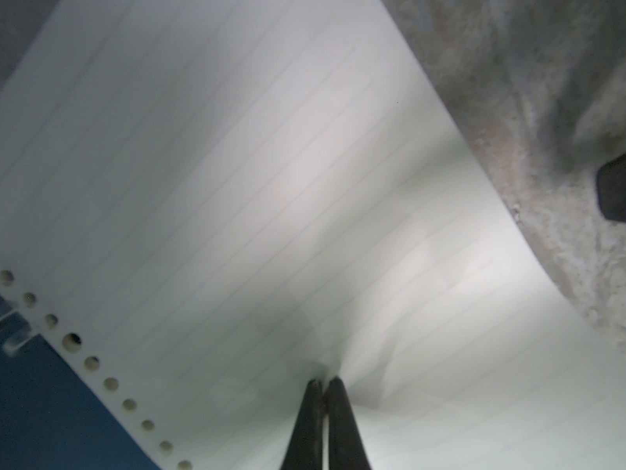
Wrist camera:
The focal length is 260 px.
depth to the notebook at <229, 212>	83 mm.
the notebook at <229, 212> left-right relation to gripper	Left.
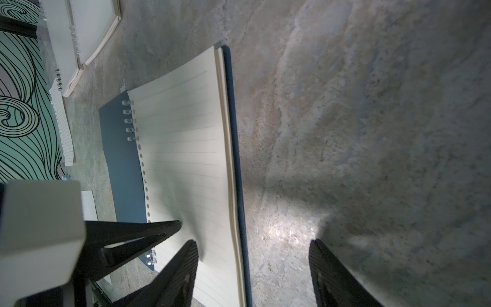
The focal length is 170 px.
depth to the cream spiral notebook at <179, 106>	161 mm.
the cream spiral notebook at <179, 106> left-right relation to gripper	Left.
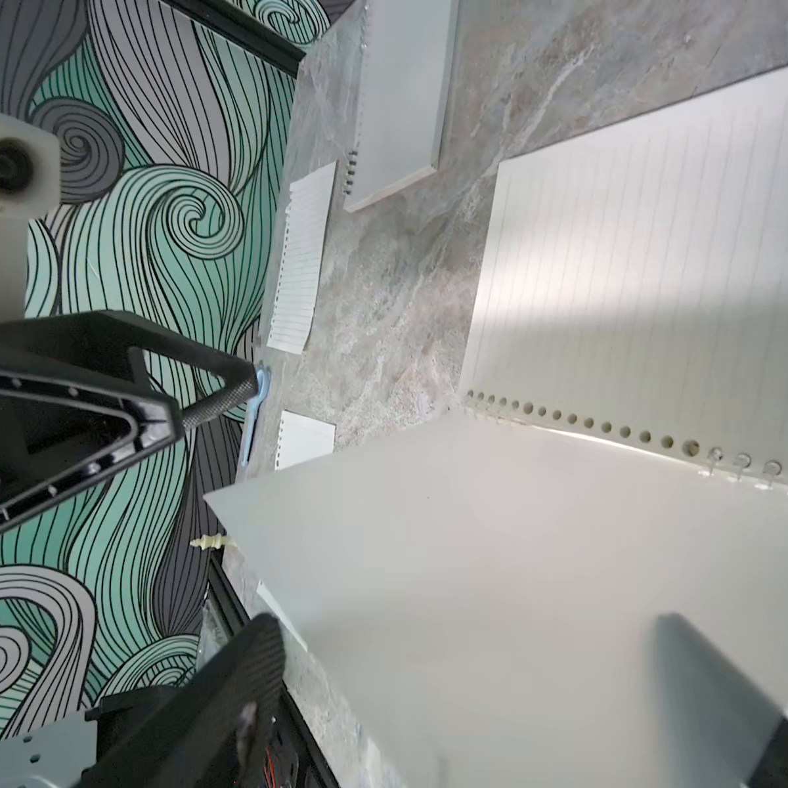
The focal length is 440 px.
depth to the lined page at <708, 302>	187 mm.
the lined page at <708, 302> left-right relation to gripper	Right.
